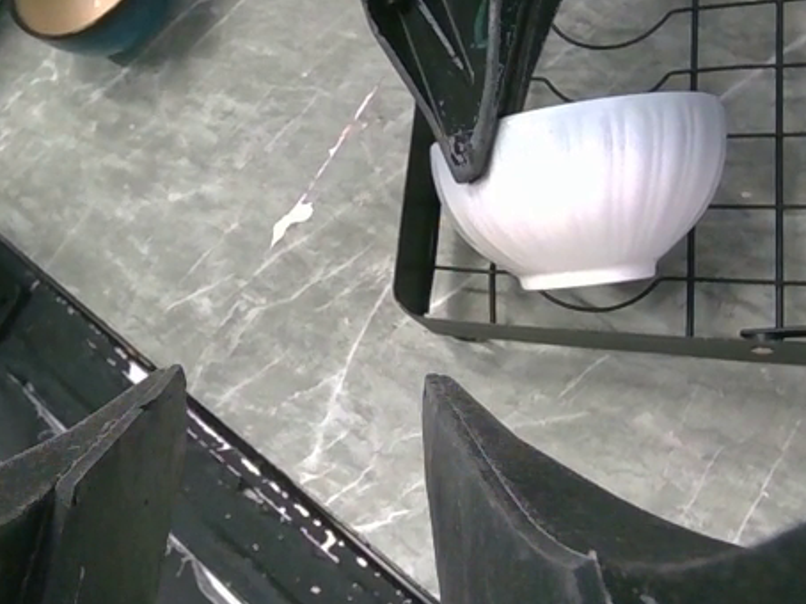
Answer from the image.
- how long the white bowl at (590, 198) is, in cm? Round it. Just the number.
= 10
